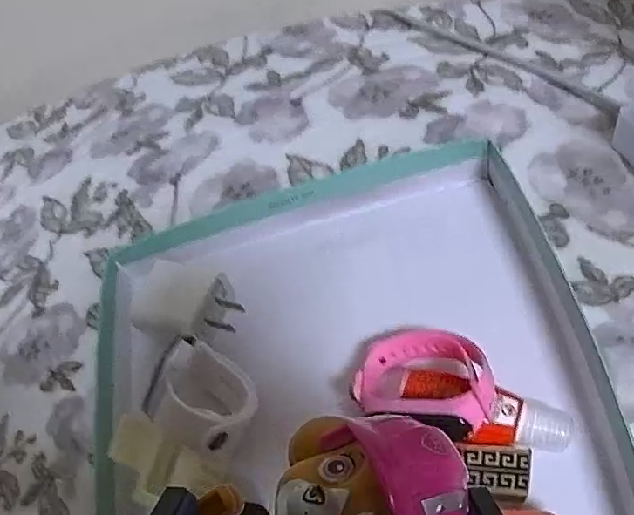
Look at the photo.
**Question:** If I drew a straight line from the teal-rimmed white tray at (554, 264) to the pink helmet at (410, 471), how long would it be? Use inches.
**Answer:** 6.8 inches

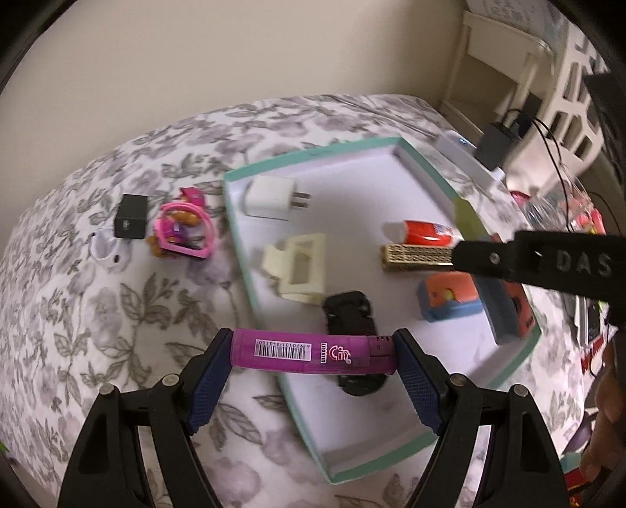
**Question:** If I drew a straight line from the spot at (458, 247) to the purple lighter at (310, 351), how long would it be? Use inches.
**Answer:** 4.0 inches

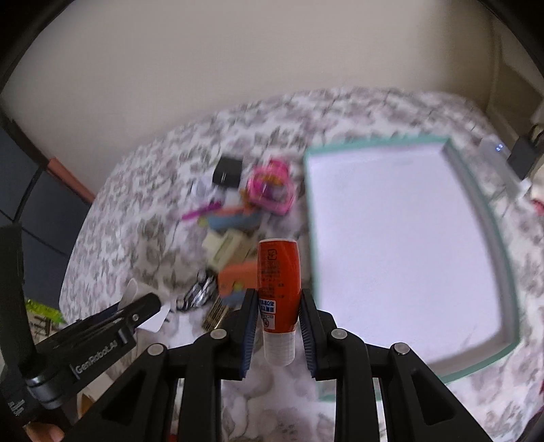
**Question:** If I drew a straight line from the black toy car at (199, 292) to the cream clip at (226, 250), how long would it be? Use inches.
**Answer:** 2.3 inches

